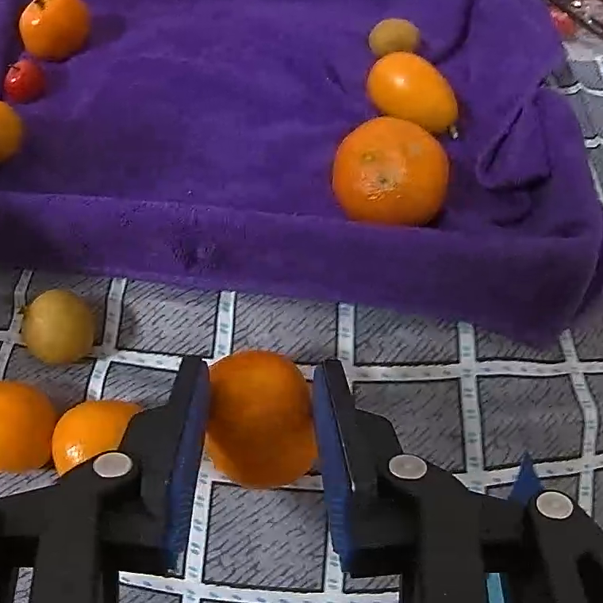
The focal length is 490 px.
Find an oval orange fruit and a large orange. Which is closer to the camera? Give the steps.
Oval orange fruit: at (93, 428), depth ≈ 12.9 cm
Large orange: at (388, 170), depth ≈ 15.7 cm
Depths: 12.9 < 15.7
Closer: oval orange fruit
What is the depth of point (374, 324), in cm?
16.5
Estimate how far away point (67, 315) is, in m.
0.154
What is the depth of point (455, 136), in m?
0.193
